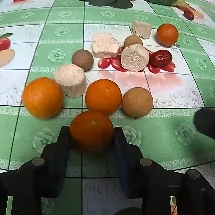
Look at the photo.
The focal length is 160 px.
**Question:** How much jaw opening does the tan round fruit seen at [137, 102] require? A rough figure will do.
**Answer:** 3 cm

**Question:** Is the orange seen at [91, 131] or is the red date seen at [161, 58] the farther one from the camera?
**Answer:** the red date

